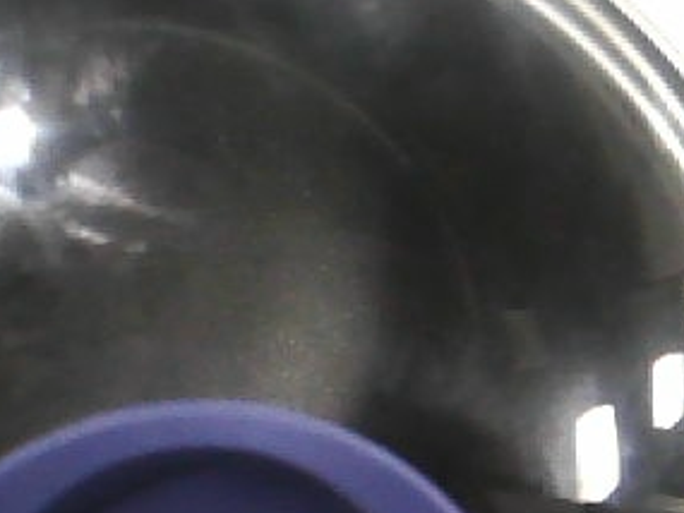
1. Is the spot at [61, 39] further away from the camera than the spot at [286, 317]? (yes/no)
No
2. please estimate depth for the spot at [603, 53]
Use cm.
Looks like 15.9 cm.
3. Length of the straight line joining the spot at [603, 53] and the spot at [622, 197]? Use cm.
approx 2.3 cm
